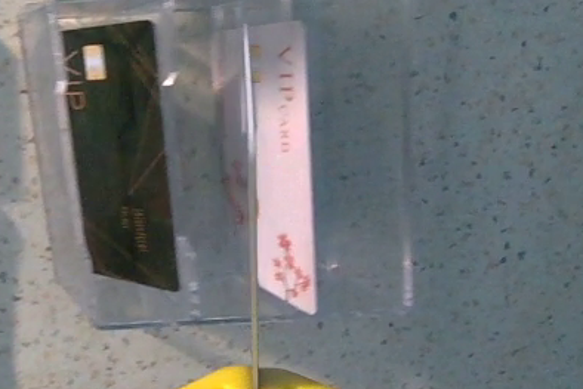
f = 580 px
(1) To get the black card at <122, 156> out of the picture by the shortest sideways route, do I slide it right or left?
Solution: left
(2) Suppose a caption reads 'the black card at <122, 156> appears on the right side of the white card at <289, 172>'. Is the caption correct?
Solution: no
